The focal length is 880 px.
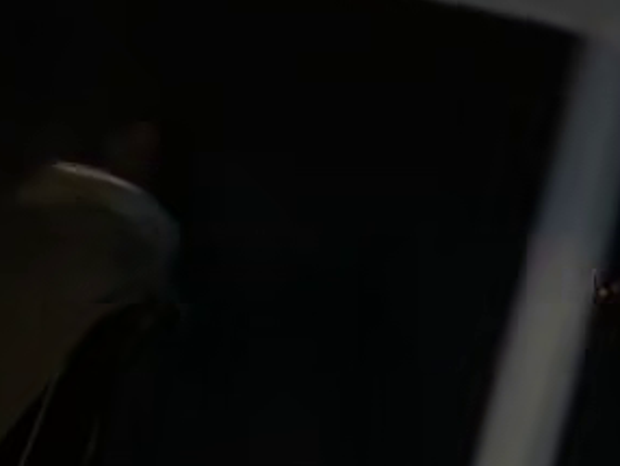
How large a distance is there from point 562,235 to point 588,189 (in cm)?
3.5

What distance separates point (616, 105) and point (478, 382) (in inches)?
8.34

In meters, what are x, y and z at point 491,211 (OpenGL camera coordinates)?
(0.123, 0.015, -0.590)

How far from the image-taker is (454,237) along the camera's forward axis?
1.942 feet

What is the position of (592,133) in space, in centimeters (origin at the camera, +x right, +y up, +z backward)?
(19.2, 6.8, -58.2)

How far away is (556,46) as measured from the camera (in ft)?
1.905

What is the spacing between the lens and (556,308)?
1.947 ft

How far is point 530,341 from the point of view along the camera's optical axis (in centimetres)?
59.6

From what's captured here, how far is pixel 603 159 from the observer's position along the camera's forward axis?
58.2 cm

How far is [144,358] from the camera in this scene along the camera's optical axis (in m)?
0.094

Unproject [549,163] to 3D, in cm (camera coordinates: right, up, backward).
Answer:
(16.3, 4.8, -58.6)

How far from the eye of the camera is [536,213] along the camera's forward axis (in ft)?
1.933

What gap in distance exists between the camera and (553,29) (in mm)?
580

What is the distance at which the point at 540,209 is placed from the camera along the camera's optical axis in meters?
0.589
